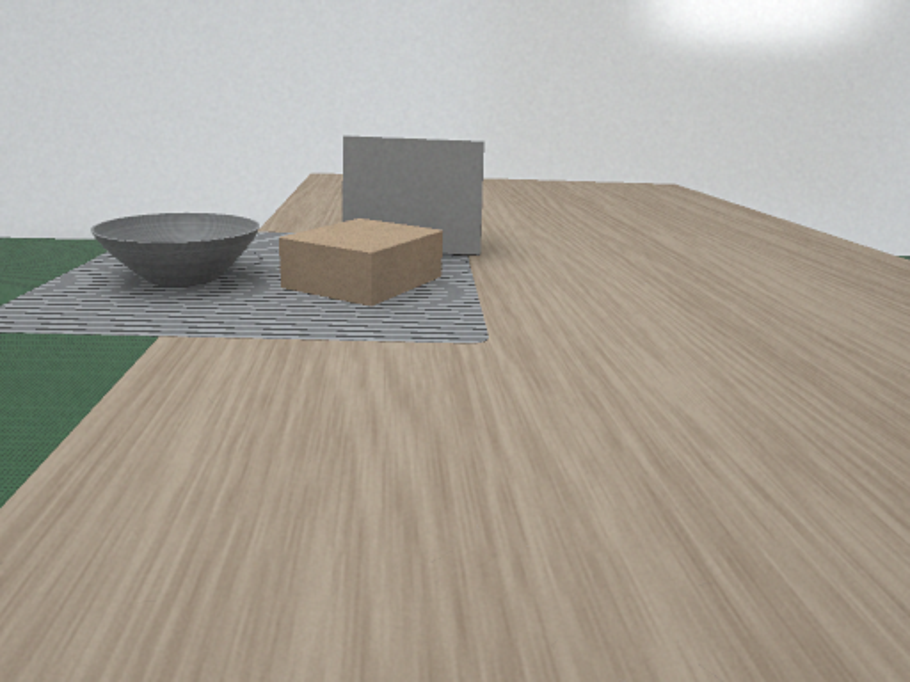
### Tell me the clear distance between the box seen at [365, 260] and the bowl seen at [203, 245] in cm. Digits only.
2.9

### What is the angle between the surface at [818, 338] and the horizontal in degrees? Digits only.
0

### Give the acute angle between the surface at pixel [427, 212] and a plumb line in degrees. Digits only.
16

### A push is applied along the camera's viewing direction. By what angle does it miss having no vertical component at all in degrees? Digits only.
20

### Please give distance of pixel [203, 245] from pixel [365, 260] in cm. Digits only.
14.4

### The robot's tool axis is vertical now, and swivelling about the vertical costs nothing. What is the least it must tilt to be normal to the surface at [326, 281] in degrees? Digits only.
90

